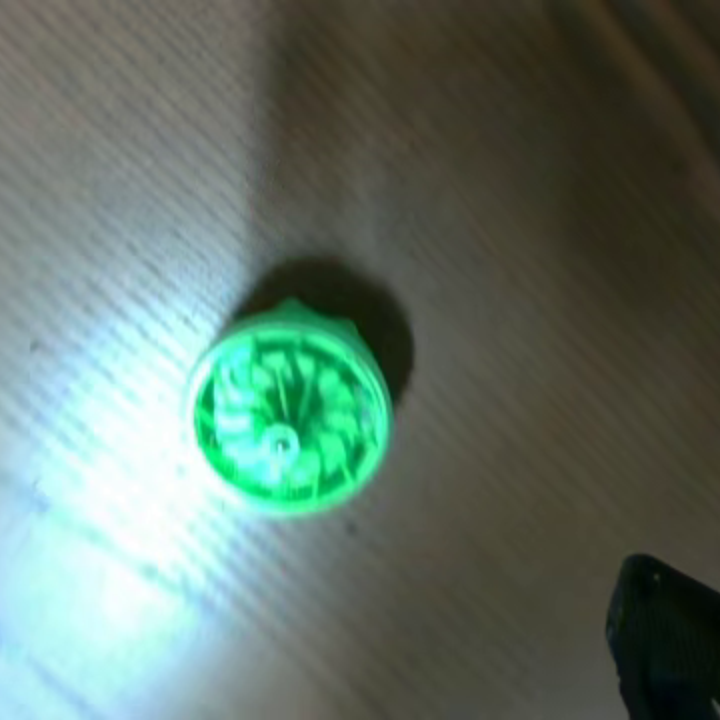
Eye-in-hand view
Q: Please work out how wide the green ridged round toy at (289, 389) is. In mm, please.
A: Something like 50 mm.
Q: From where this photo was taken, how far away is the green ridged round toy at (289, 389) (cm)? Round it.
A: The green ridged round toy at (289, 389) sits about 16 cm away.
